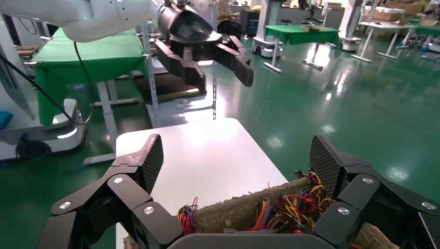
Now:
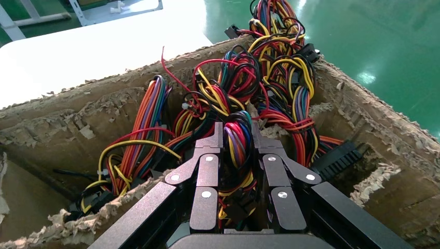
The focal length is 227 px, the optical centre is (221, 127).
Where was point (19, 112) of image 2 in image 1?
[208, 210]
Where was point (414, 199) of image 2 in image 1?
out of view
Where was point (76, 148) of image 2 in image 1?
[218, 229]
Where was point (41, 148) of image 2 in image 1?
[207, 227]
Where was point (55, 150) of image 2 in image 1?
[211, 229]
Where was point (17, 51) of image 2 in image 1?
[128, 141]
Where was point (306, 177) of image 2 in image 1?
on the gripper
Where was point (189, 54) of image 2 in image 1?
[279, 187]
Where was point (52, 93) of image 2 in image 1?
[220, 202]
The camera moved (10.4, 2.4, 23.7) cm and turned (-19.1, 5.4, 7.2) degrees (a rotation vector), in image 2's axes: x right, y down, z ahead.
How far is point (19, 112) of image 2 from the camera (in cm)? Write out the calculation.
Match in image 1: (208, 210)
Lens distortion: small
Without the rotation = (208, 210) rotated by (19.1, -5.4, -7.2) degrees = (193, 134)
Parallax in x = 193 - 19 = 174 px
Pixels from centre = 193 - 221 = -28 px
Depth = (focal length · move right - pixels from centre · move ahead) / parallax = (227 · 10.4 - (-28) · 23.7) / 174 = (2360.8 - (-663.6)) / 174 = 3024.4 / 174 = 17.4 cm
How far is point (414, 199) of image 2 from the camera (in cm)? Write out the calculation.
Match in image 1: out of view, so can't triangulate
Depth ≈ 17.8 cm
